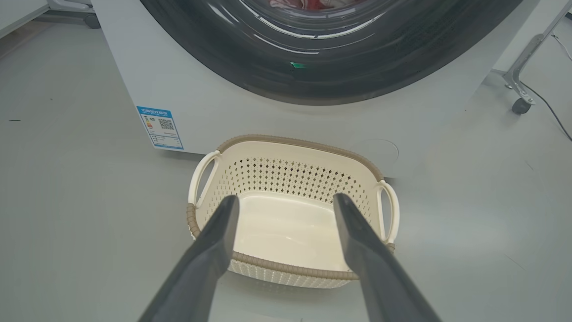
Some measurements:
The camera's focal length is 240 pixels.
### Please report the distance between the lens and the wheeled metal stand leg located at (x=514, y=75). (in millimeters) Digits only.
815

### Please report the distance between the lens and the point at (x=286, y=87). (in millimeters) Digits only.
326

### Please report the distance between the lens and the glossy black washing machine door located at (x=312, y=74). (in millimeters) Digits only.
313

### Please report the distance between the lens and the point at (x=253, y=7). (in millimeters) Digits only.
288

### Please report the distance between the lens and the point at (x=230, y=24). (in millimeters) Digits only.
282

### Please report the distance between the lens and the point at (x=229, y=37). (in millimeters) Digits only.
287

